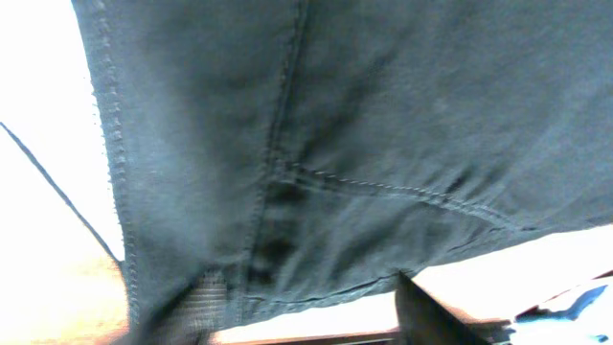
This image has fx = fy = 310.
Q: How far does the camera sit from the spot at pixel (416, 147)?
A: Approx. 11.8 cm.
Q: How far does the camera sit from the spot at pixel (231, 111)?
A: Approx. 7.9 cm.
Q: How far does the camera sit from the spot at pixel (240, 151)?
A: Approx. 9.0 cm.
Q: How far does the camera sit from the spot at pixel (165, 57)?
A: Approx. 6.3 cm.
